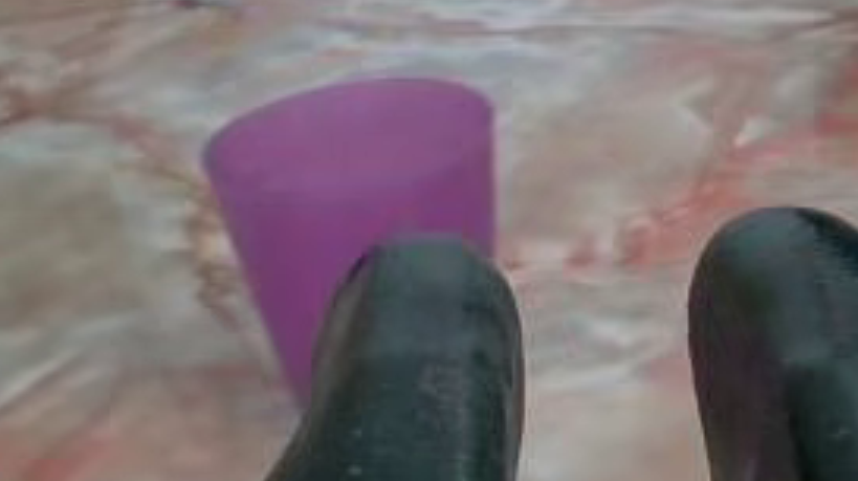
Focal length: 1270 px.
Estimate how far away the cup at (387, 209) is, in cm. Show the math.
Actual span ~ 6.6 cm
Opposite edges: (243, 267), (494, 167)
Span in pixels = sqrt((494 - 243)**2 + (267 - 167)**2) = 270 px
Distance from the camera = focal length * actual span / span in pixels = 1270 * 6.6 / 270 = 31.0 cm
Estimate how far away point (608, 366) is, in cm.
36.0
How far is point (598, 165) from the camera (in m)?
0.490
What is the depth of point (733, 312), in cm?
9.9
